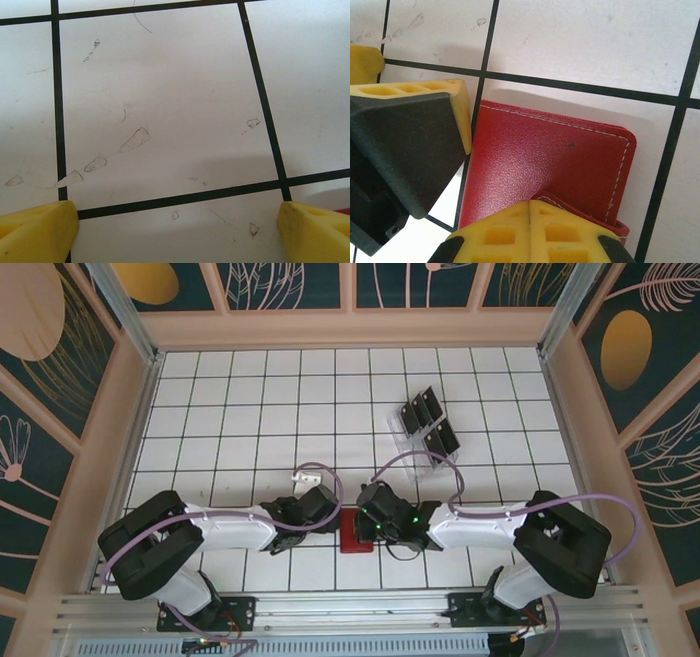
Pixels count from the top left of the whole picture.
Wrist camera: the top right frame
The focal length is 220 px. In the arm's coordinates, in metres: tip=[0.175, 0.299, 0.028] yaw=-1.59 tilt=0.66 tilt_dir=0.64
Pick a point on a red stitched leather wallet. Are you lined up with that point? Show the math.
Red stitched leather wallet: pixel (547, 158)
Spot straight below the gripper: (546, 201)
Error right in the picture ~ 0.005 m
Error up in the picture ~ 0.022 m
Picture right, in the arm's axes = (cos(yaw), sin(yaw)) = (cos(-1.59), sin(-1.59)) = (-0.019, -1.000)
Picture up, in the arm's axes = (-sin(yaw), cos(yaw)) = (1.000, -0.019)
Move = error right * picture right + error up * picture up = 0.005 * (-0.019, -1.000) + 0.022 * (1.000, -0.019) = (0.022, -0.005) m
Target = tip + move = (0.175, 0.299) + (0.022, -0.005) = (0.197, 0.294) m
Length of the move = sqrt(0.022**2 + (-0.005)**2) = 0.023 m
Lined up (within 0.02 m)? 0.023 >= 0.02, so no
